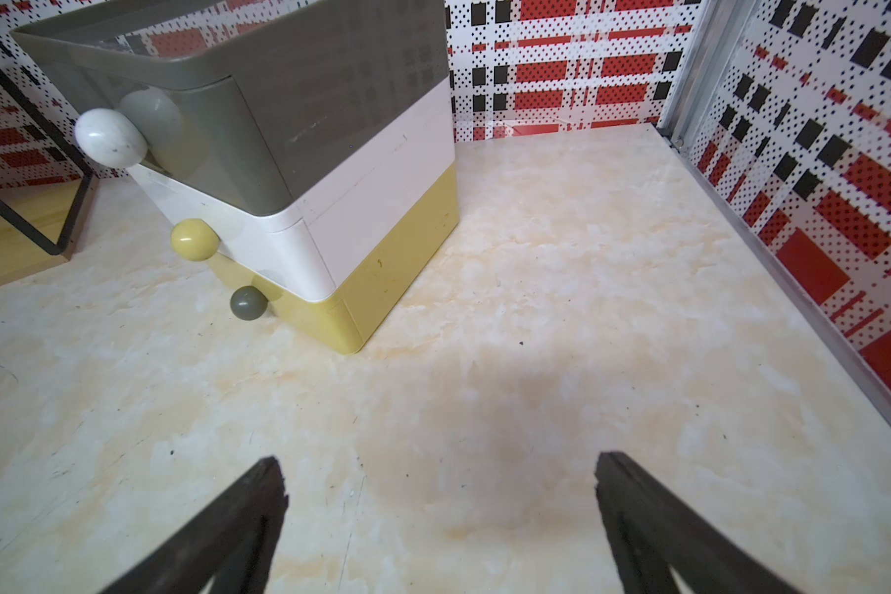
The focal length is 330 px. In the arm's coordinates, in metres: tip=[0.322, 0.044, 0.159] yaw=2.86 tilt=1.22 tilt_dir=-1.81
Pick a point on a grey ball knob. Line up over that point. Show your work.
Grey ball knob: at (248, 302)
Going straight down, the gripper lands at: (464, 559)
Gap right in the image ≈ -0.178 m
Gap up in the image ≈ 0.161 m
Image right, in the arm's axes = (cos(yaw), sin(yaw)) = (cos(2.86), sin(2.86)) = (-0.961, 0.278)
Image up, in the arm's axes = (-sin(yaw), cos(yaw)) = (-0.278, -0.961)
Move = gap right × image right + gap up × image up = -0.178 × (-0.961, 0.278) + 0.161 × (-0.278, -0.961) = (0.126, -0.204) m
New position = tip + move = (0.322, 0.044) + (0.126, -0.204) = (0.448, -0.160) m
Distance to move = √(0.126² + (-0.204)²) = 0.240 m
Lined up already (within 0.02 m)? 0.240 ≥ 0.02, so no
